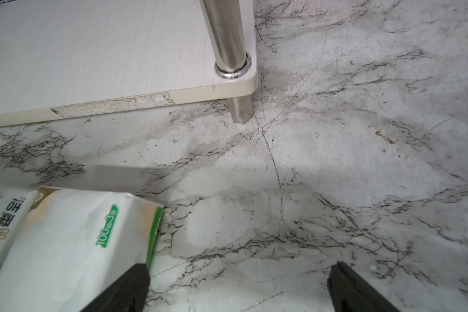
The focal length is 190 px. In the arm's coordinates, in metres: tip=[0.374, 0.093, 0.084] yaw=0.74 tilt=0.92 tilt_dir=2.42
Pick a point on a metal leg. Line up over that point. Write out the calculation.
Metal leg: at (221, 37)
Going straight down, the gripper lands at: (252, 272)
Offset right in the picture ≈ -0.009 m
Offset up in the picture ≈ 0.137 m
Picture right, in the arm's axes = (cos(yaw), sin(yaw)) = (cos(0.74), sin(0.74)) = (0.738, 0.674)
Picture up, in the arm's axes = (-sin(yaw), cos(yaw)) = (-0.674, 0.738)
Move = offset right × picture right + offset up × picture up = -0.009 × (0.738, 0.674) + 0.137 × (-0.674, 0.738) = (-0.099, 0.095) m
Target = tip + move = (0.374, 0.093) + (-0.099, 0.095) = (0.275, 0.188) m
Distance to move = √((-0.099)² + 0.095²) = 0.137 m
Lined up already (within 0.02 m)? 0.137 ≥ 0.02, so no
